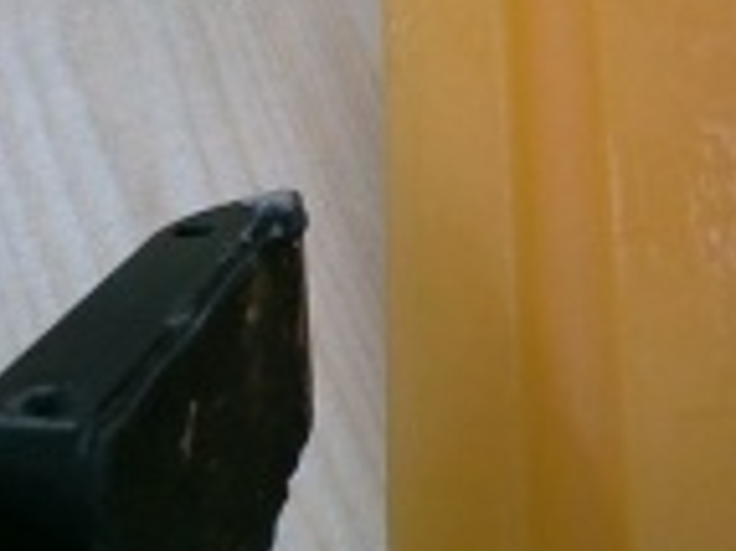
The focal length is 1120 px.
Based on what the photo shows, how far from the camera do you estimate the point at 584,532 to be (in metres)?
0.12

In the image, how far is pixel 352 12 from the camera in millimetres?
167

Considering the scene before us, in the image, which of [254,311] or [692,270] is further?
[692,270]

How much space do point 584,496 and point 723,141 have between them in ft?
0.14

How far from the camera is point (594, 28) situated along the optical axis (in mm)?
128

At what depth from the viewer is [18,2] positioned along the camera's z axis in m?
0.18

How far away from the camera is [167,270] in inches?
3.35

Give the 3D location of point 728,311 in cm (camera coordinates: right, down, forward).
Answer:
(4.0, 0.4, 12.0)

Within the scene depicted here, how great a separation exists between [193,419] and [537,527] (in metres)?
0.05

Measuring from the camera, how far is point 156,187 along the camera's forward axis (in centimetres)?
16.8

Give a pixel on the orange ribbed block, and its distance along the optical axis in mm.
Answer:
(712, 306), 121 mm

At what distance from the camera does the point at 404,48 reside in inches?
5.19

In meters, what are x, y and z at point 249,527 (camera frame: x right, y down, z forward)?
(-0.008, 0.018, 0.087)

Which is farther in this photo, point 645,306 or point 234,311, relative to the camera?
point 645,306

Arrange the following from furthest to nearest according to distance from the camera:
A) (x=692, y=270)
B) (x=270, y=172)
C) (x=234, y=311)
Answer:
(x=270, y=172) → (x=692, y=270) → (x=234, y=311)

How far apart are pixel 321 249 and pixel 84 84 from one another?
0.04 m

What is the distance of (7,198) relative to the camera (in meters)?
0.17

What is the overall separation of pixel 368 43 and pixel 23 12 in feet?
0.17
